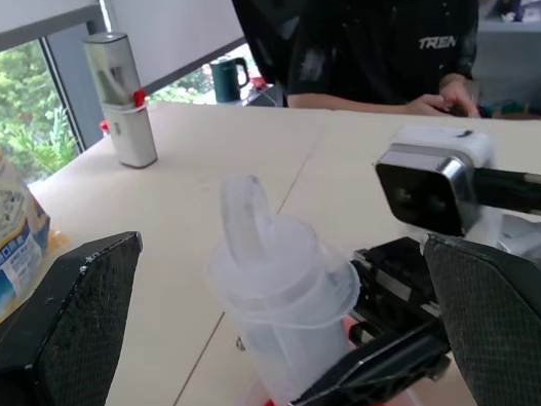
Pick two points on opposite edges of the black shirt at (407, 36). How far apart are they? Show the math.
Real size ≈ 41.2 cm
Endpoints: (297, 36), (475, 36)
Size in pixels = 475 - 297 = 178 px
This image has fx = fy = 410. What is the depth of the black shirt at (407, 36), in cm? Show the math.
Distance = focal length * real size / size in pixels = 410 * 41.2 / 178 = 94.9 cm
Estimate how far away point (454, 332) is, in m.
0.088
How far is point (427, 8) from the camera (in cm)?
87.3
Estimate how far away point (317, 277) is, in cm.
13.8
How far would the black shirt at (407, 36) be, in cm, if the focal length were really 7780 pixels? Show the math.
Distance = focal length * real size / size in pixels = 7780 * 41.2 / 178 = 1800.8 cm
